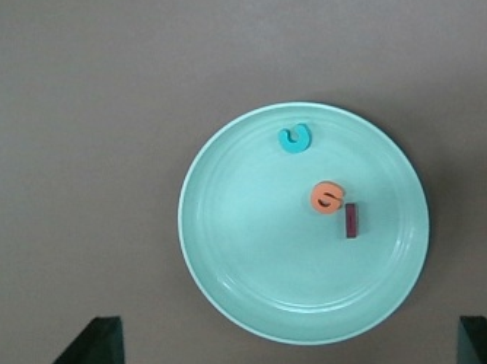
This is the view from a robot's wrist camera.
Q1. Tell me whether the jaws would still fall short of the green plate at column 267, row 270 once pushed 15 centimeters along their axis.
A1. Yes.

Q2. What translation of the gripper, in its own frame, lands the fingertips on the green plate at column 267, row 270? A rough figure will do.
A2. The TCP reaches the green plate at column 267, row 270 after a tool-frame translation of 4 centimeters left, 9 centimeters down and 30 centimeters forward.

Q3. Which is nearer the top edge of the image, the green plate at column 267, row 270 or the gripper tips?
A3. The green plate at column 267, row 270 is closer to the top edge than the gripper tips.

